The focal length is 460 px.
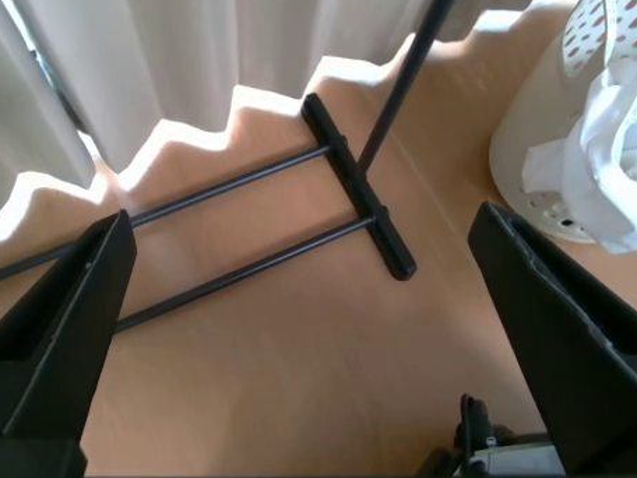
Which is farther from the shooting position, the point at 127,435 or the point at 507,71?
the point at 507,71

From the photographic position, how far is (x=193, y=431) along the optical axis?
0.699 m

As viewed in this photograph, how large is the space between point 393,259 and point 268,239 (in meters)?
0.227

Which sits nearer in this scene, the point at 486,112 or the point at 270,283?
the point at 270,283

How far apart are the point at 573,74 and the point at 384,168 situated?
1.160ft

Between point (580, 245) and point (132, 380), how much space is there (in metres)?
0.858

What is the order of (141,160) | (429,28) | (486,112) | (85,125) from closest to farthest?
(429,28)
(85,125)
(141,160)
(486,112)

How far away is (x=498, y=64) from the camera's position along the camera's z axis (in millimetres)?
1075

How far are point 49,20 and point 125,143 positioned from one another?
0.951ft

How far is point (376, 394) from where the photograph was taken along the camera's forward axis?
766 millimetres

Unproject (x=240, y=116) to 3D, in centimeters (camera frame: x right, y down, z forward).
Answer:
(-16.1, -25.1, 92.4)

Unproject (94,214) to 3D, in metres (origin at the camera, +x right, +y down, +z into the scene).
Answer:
(-0.414, -0.046, 0.802)

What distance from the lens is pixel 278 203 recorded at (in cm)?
86.4

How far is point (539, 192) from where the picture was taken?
0.825 m

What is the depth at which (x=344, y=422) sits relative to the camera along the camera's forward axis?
2.434ft

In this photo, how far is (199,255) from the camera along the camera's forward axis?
805mm

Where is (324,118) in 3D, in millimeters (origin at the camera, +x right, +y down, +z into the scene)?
(10, -241, 914)

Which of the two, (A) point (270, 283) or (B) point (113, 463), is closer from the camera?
(B) point (113, 463)

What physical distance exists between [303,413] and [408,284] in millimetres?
293

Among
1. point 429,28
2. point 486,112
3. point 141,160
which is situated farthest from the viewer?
point 486,112

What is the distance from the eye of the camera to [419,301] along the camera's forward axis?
32.92 inches

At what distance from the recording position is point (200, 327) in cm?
75.9

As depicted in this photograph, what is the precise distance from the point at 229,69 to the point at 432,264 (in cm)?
50.8
